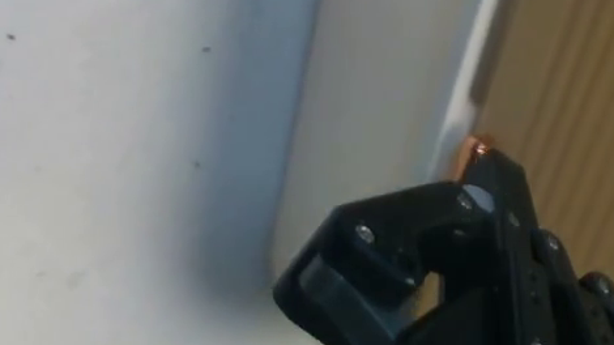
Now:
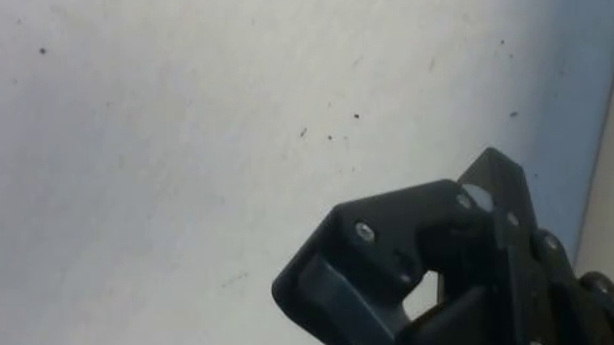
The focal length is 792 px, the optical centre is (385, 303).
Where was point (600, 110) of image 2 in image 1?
[302, 54]
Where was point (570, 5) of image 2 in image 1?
out of view
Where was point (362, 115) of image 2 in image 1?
[22, 37]
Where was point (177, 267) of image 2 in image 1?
out of view
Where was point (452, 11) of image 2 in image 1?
out of view
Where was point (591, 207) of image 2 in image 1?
[292, 154]
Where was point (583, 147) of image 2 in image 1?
[284, 91]
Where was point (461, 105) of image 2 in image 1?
[147, 35]
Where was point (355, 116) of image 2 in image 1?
[14, 38]
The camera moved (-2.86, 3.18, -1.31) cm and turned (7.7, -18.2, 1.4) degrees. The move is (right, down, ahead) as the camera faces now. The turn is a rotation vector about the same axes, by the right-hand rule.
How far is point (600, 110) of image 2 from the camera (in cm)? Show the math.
In image 1: (302, 54)
Lens distortion: small
Corrected for the turn = (302, 54) rotated by (-7.7, 18.2, -1.4) degrees = (551, 164)
Parallax in y = 164 - 110 = 54 px
Pixels from centre = 164 - 303 = -139 px
Depth = (focal length · move down - pixels from centre · move ahead) / parallax = (792 · 3.18 - (-139) · (-1.31)) / 54 = (2518.56 - 182.09) / 54 = 2336.47 / 54 = 43.3 cm
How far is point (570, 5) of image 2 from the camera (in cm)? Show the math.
In image 1: out of view, so can't triangulate
Depth ≈ 41.1 cm
